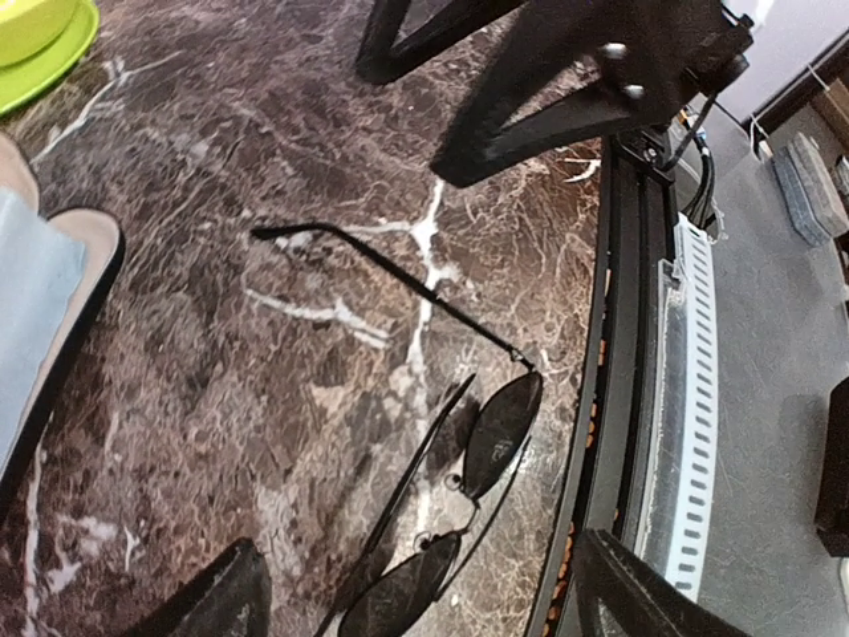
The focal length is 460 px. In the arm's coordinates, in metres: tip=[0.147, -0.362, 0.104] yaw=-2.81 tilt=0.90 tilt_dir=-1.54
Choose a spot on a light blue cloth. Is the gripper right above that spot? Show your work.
Light blue cloth: at (43, 264)
Going straight down, the gripper lands at: (344, 539)
Offset right in the image ≈ -0.150 m
Offset up in the image ≈ 0.100 m
Image right, in the arm's axes = (cos(yaw), sin(yaw)) = (cos(-2.81), sin(-2.81)) = (-0.946, -0.326)
Image up, in the arm's axes = (-sin(yaw), cos(yaw)) = (0.326, -0.946)
Move = offset right × image right + offset up × image up = -0.150 × (-0.946, -0.326) + 0.100 × (0.326, -0.946) = (0.174, -0.046) m
New position = tip + move = (0.147, -0.362) + (0.174, -0.046) = (0.321, -0.408) m
Length of the move = √(0.174² + (-0.046)²) = 0.180 m
Lined up (within 0.02 m)? 0.180 ≥ 0.02, so no
